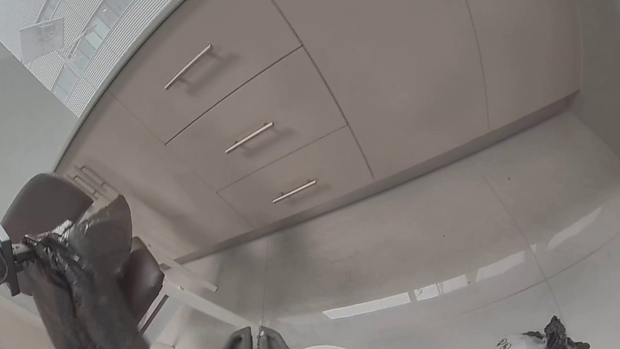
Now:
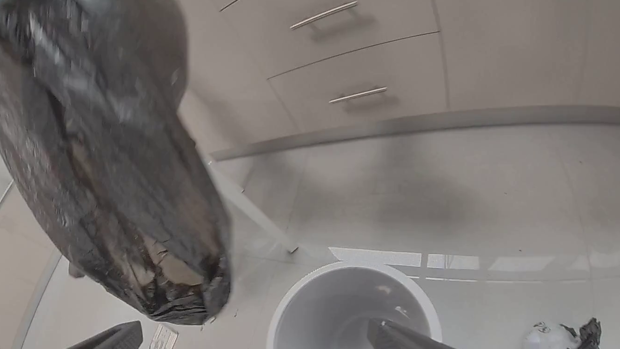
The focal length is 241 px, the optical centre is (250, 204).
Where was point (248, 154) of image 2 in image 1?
[215, 252]
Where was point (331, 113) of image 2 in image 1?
[277, 208]
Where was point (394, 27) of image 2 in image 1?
[309, 132]
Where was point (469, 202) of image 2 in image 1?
[412, 254]
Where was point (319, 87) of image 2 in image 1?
[261, 190]
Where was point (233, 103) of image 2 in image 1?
[191, 214]
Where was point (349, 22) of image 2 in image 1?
[271, 137]
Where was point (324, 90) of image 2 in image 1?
[266, 191]
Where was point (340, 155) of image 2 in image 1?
[295, 238]
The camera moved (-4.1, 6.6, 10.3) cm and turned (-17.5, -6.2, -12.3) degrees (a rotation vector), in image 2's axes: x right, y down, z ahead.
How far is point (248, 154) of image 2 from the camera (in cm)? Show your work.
Same point in image 1: (215, 252)
Lens distortion: small
Corrected for the turn = (215, 252) rotated by (17.5, 6.2, 12.3) degrees = (240, 172)
Disparity in y = 172 - 154 = 18 px
Pixels from centre = 172 - 204 = -32 px
Depth = (focal length × move down - pixels from centre × move ahead) / disparity = (241 × 6.6 - (-32) × 10.3) / 18 = (1590.6 - (-329.6)) / 18 = 1920.2 / 18 = 106.7 cm
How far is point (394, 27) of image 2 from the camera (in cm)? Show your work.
Same point in image 1: (309, 132)
Lens distortion: too large to triangulate
Depth by eye ≈ 38.8 cm
